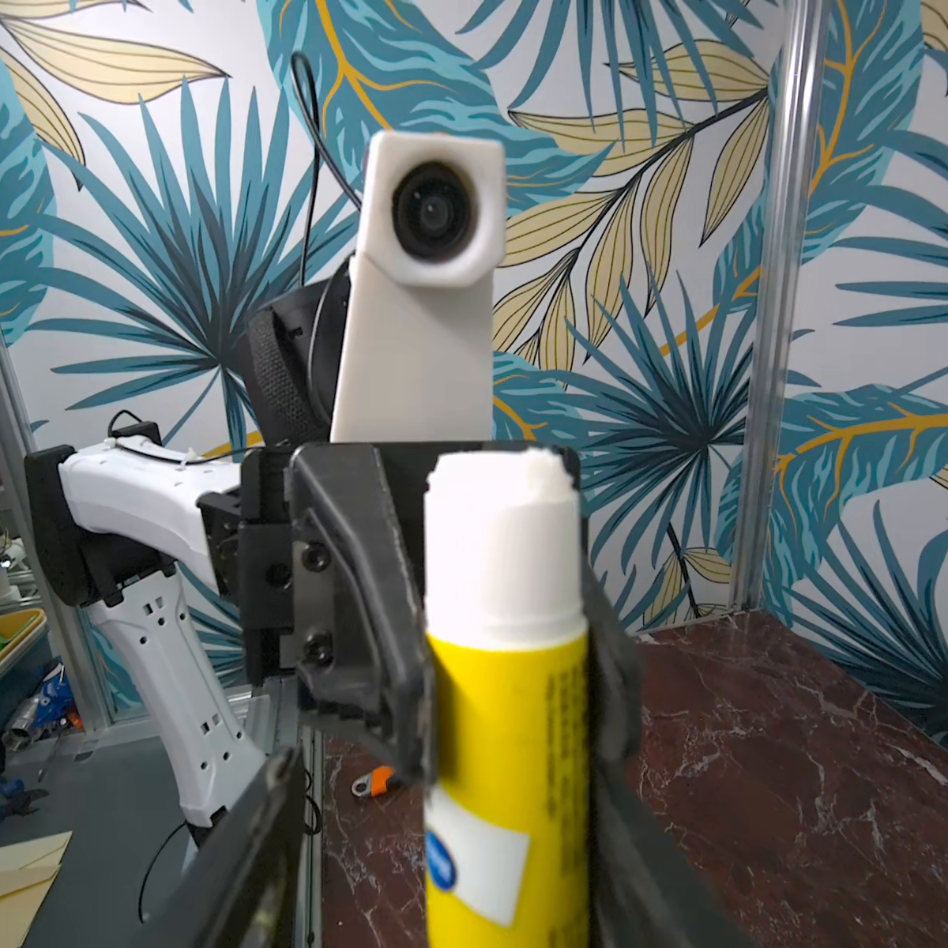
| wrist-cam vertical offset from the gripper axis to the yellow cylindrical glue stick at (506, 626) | 4 cm up |
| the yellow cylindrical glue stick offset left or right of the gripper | 1 cm to the right |
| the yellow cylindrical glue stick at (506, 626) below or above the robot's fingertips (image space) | above |
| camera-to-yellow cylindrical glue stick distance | 7 cm |
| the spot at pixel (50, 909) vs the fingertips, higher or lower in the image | lower |
